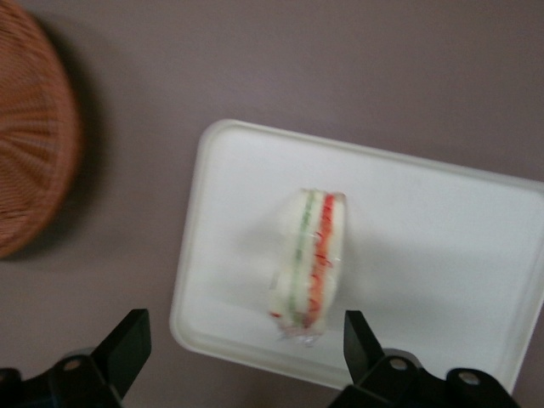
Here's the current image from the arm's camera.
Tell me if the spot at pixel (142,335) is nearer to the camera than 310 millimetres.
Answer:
yep
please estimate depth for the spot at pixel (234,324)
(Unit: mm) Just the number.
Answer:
381
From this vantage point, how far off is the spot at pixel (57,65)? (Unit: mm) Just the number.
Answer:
309
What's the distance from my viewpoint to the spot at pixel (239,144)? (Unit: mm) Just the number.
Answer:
353
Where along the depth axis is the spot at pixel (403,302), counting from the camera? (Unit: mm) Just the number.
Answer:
354
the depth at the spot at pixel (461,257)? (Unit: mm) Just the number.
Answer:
342
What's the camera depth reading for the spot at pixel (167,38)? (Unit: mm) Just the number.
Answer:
351
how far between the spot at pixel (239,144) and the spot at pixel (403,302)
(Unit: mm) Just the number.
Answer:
245
